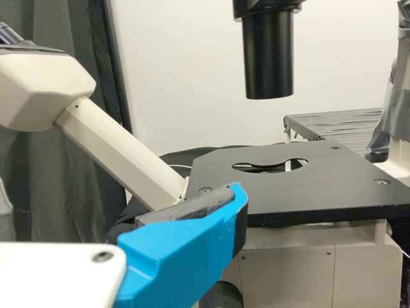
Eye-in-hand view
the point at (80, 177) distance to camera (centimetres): 111
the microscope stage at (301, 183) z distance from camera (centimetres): 26
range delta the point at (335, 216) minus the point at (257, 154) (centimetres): -14
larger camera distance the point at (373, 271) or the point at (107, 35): point at (107, 35)
